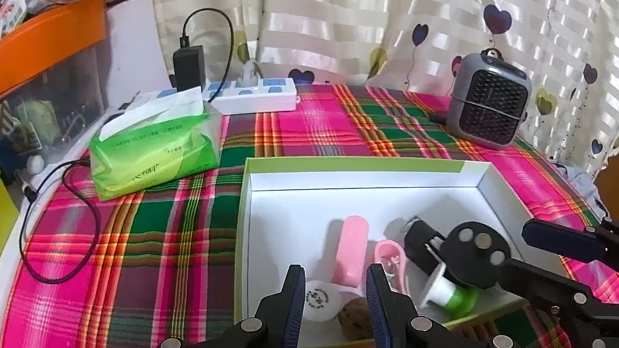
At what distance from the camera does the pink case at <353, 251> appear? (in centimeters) Approximately 16.8 centimeters
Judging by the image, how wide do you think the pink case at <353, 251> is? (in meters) Approximately 0.019 meters
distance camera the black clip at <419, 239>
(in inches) Approximately 7.2 inches
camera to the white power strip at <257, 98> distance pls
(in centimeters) Approximately 33.2 centimeters
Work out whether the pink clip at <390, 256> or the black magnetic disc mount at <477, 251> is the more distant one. The pink clip
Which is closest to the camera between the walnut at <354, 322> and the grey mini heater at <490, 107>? The walnut
